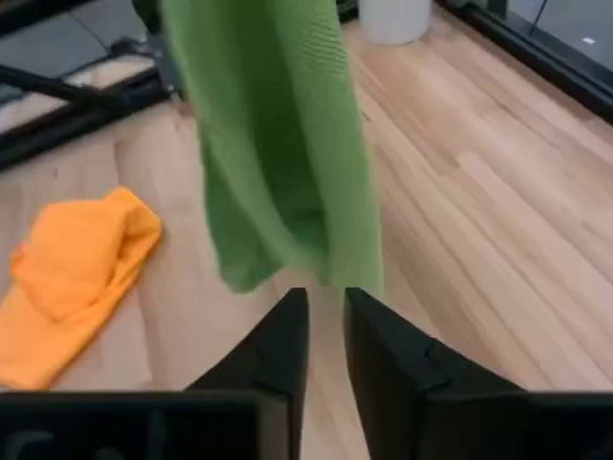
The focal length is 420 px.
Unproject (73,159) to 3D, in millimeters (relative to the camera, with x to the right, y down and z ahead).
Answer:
(-339, -103, 584)

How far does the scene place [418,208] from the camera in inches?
17.02

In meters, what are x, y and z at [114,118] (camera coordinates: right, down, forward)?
(-0.291, -0.169, 0.613)

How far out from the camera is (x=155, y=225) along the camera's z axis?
0.457m

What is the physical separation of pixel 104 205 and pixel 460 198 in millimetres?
383

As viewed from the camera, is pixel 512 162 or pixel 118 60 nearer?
pixel 512 162

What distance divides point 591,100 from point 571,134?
0.052 m

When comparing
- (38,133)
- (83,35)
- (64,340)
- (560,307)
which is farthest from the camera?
(83,35)

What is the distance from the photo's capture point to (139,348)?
39.5cm

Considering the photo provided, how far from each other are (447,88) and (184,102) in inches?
14.58

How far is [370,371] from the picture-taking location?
8.2 centimetres

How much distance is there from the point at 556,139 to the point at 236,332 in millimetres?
392

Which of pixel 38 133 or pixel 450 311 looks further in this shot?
pixel 38 133

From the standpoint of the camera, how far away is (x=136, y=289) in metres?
0.435

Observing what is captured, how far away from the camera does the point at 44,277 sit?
17.23 inches

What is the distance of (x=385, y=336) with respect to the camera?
0.252 ft

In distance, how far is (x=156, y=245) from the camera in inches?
18.30
